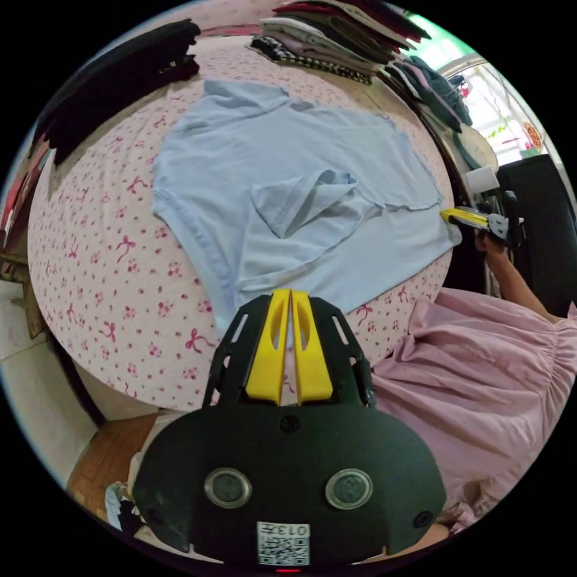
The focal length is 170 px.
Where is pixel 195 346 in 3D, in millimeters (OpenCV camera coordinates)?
(-97, 54, 153)

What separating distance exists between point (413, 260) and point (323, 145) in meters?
0.228

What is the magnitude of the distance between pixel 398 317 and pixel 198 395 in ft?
0.952

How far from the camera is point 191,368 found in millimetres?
152

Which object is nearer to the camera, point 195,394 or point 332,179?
point 195,394

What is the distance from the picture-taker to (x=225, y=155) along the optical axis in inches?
5.96

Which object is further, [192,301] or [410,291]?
[410,291]

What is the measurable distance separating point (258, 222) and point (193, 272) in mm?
83

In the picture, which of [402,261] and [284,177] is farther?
[402,261]

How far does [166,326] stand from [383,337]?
0.906 ft

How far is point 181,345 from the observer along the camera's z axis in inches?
5.87

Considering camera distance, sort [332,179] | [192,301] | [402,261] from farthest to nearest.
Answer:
[402,261] → [332,179] → [192,301]

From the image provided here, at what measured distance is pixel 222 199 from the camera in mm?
153

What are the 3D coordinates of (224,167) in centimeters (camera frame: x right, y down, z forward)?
(-7.4, -14.2, 15.2)

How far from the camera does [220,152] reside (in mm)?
150

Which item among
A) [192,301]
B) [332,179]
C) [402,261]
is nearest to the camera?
[192,301]

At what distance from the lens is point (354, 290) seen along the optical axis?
0.200 metres

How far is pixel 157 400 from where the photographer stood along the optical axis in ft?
0.454

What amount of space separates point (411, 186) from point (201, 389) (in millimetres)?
464

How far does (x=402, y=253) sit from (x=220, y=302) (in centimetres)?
26.2

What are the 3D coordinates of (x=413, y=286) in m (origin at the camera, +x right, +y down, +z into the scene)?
(0.204, -0.011, 0.237)

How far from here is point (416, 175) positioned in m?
0.245

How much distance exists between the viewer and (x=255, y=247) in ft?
0.539
